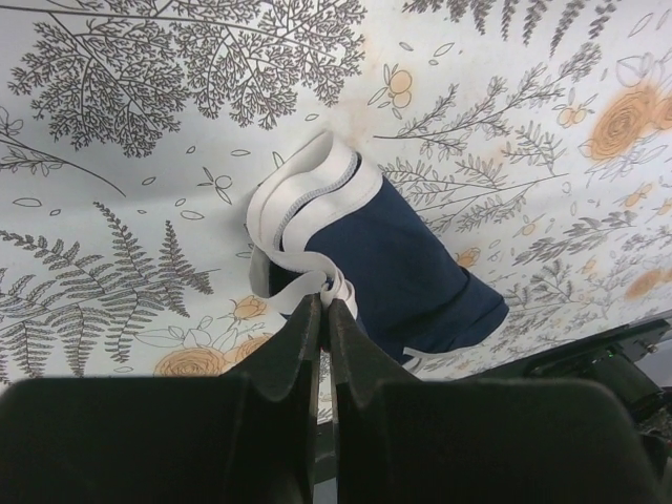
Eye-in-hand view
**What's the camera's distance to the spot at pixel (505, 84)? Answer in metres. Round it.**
approx. 0.19 m

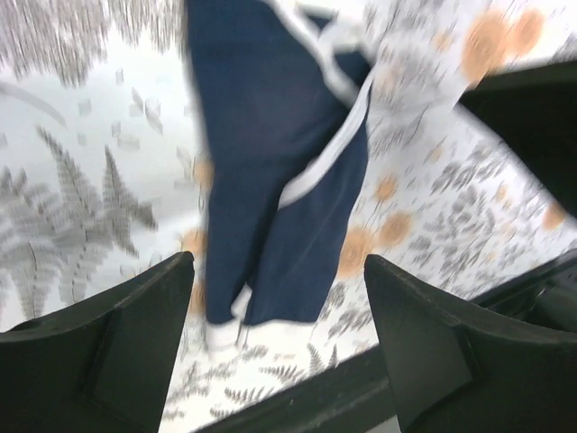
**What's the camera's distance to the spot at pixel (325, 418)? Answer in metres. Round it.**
approx. 0.33 m

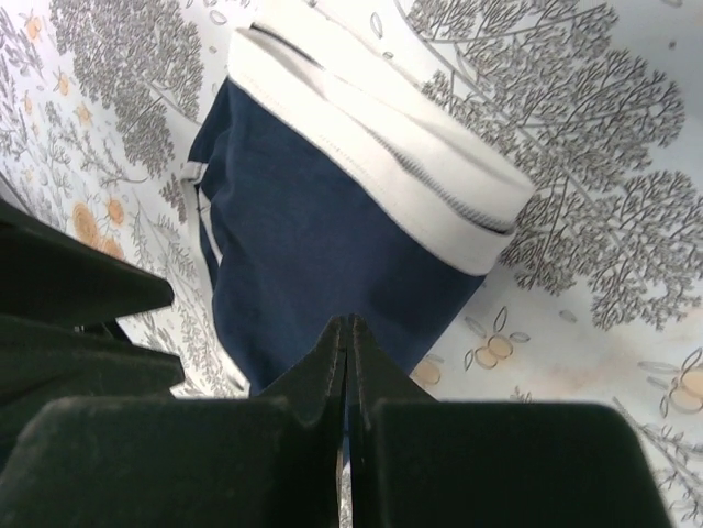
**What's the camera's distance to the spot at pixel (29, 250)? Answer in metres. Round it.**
approx. 0.16 m

